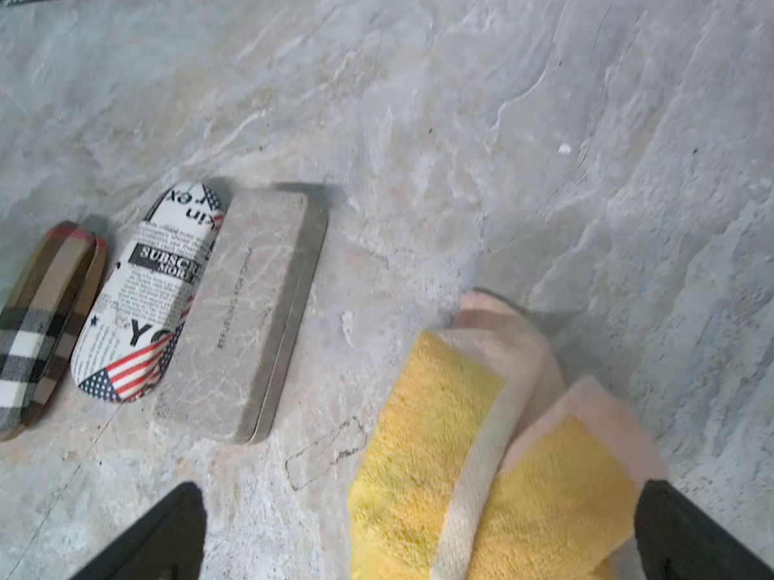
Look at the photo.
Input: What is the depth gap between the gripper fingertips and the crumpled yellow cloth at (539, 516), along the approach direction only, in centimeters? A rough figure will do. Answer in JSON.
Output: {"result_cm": 5}
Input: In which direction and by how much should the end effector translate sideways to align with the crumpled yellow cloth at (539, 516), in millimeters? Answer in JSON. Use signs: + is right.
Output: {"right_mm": 45}
